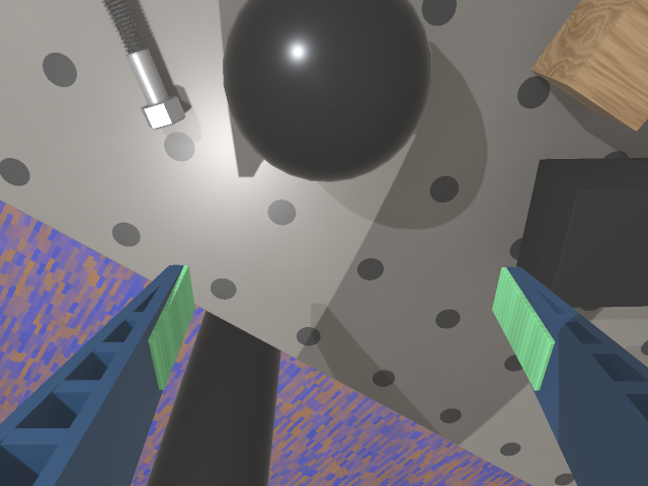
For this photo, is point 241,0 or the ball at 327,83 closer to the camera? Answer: The ball at 327,83 is closer to the camera.
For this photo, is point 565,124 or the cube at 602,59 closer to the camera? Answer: The cube at 602,59 is closer to the camera.
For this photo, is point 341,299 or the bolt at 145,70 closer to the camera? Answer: The bolt at 145,70 is closer to the camera.
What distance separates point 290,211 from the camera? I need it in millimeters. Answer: It's about 197 mm away.
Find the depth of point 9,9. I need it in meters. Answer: I'd say 0.159 m.
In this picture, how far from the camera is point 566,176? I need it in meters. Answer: The camera is 0.170 m from point 566,176.
